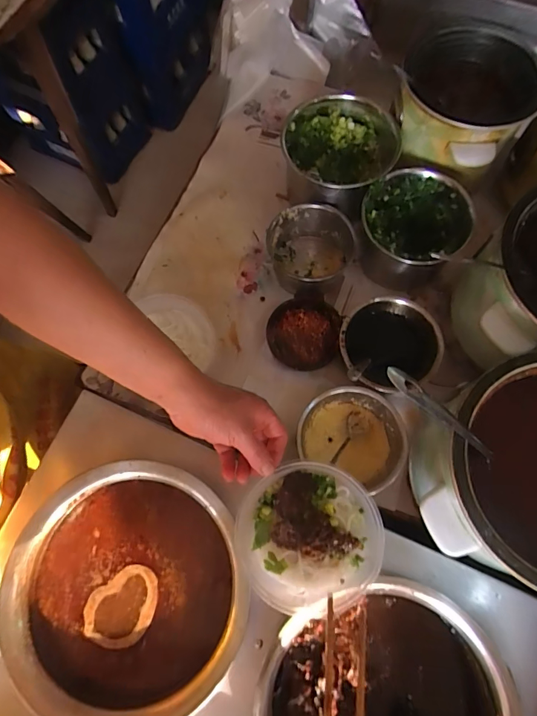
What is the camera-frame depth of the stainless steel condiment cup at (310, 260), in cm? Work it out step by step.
Edge pixels: (331, 206), (331, 304)
Actual size across the view ≈ 15.3 cm
Apparent size = 304 - 206 = 98 px
Focal length ≈ 410 px
Depth = focal length * actual size / apparent size = 410 * 15.3 / 98 = 64.0 cm
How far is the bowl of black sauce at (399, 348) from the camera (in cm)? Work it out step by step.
Edge pixels: (339, 344), (444, 344)
Actual size across the view ≈ 14.8 cm
Apparent size = 444 - 339 = 105 px
Depth = focal length * actual size / apparent size = 410 * 14.8 / 105 = 57.8 cm
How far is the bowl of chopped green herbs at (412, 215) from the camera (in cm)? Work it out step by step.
Edge pixels: (363, 213), (473, 213)
Actual size across the view ≈ 16.7 cm
Apparent size = 473 - 363 = 110 px
Depth = focal length * actual size / apparent size = 410 * 16.7 / 110 = 62.2 cm
